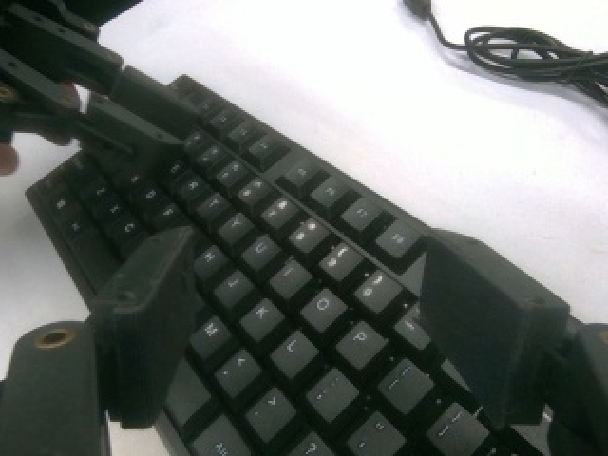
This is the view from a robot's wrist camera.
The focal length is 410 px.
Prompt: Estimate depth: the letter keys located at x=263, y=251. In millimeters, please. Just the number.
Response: 174

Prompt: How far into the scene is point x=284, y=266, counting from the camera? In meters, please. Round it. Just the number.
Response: 0.17

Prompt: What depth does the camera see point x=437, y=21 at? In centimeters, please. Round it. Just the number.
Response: 28

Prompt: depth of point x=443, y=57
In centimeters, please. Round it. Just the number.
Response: 26

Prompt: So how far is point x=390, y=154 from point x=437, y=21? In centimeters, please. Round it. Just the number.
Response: 13

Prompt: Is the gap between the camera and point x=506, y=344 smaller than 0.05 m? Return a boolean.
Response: false

